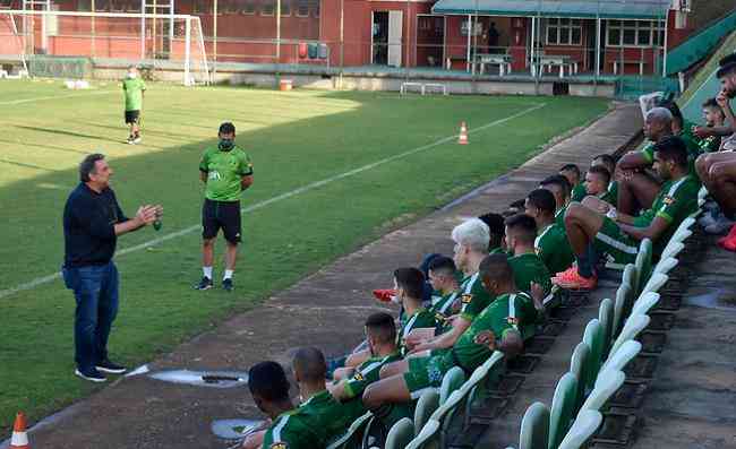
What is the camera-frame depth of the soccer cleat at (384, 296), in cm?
1203.1
